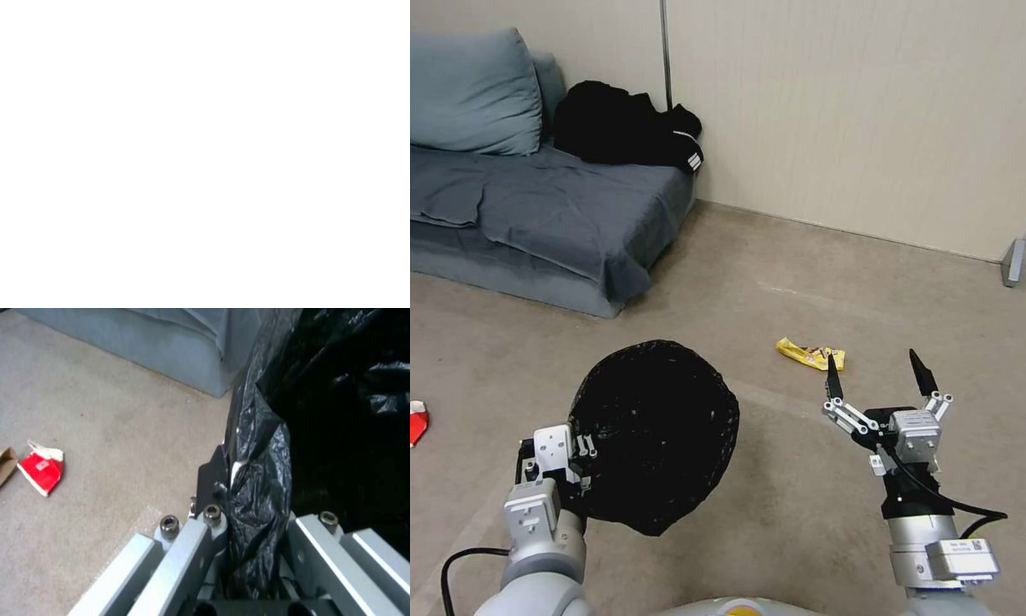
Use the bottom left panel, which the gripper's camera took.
**Would you say the point at (221, 409) sits under 130cm away from the camera?
Options: Yes | No**
Yes

**Would you say the point at (40, 397) sits under 40cm away from the camera?
Options: Yes | No**
No

**Would you say the point at (210, 369) sits under 40cm away from the camera?
Options: No | Yes**
No

**Would you say the point at (30, 347) sits under 50cm away from the camera?
Options: No | Yes**
No

**Would you say the point at (257, 392) sits under 6cm away from the camera?
Options: No | Yes**
No

